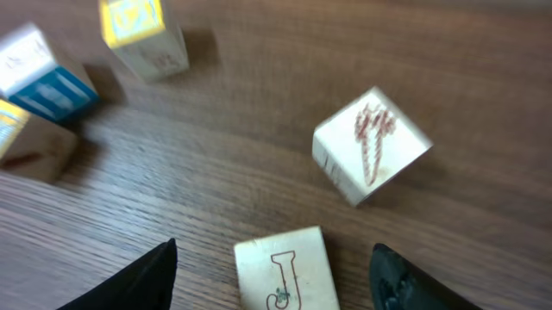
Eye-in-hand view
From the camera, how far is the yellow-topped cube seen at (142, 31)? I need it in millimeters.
approx. 132 mm
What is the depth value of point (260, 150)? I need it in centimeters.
approx. 13.6 cm
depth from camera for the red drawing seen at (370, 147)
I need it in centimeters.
approx. 10.1 cm
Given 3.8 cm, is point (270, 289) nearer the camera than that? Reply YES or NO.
NO
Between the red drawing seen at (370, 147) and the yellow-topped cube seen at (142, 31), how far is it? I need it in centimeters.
approx. 11.6 cm
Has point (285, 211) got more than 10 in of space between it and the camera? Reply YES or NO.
NO
